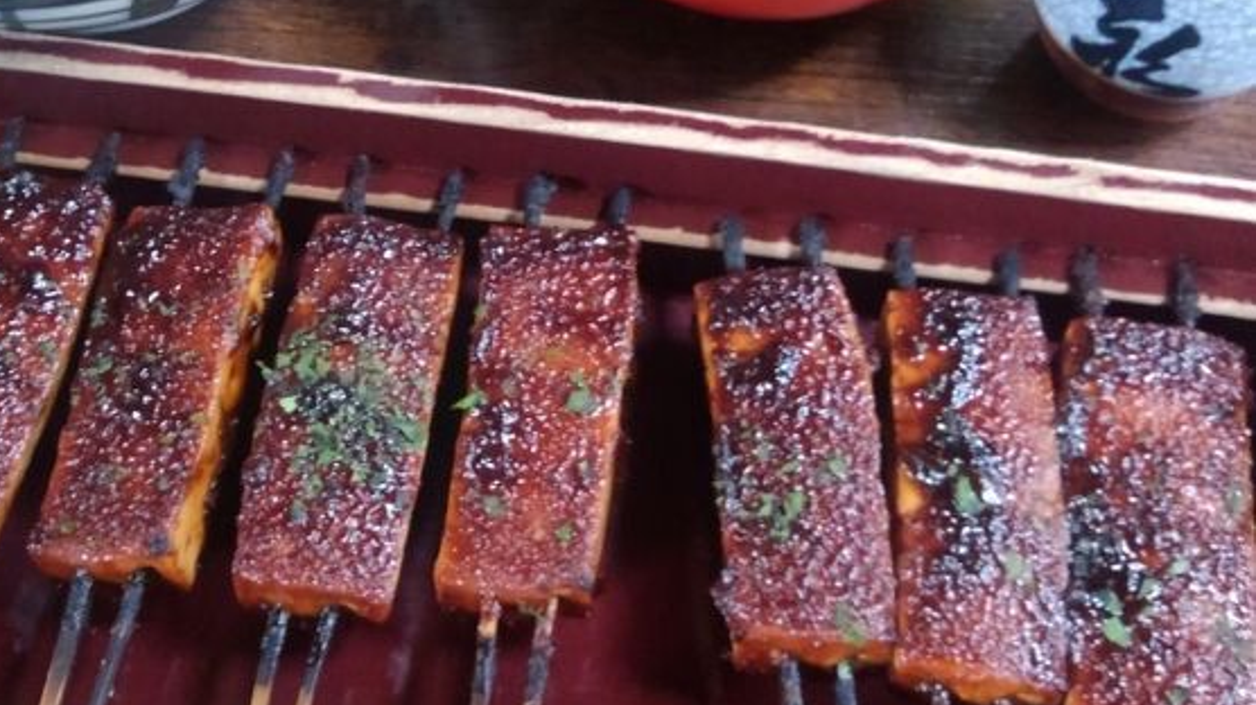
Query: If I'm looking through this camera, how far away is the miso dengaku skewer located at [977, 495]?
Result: Approx. 381 millimeters.
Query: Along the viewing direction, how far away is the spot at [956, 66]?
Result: Approx. 437 millimeters.
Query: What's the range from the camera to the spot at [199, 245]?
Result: Approx. 412 millimeters.
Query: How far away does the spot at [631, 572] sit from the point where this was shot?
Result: Approx. 393 millimeters.
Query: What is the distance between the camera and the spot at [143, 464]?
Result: Approx. 384 millimeters.
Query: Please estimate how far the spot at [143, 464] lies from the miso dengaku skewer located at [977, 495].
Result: Approx. 148 millimeters.
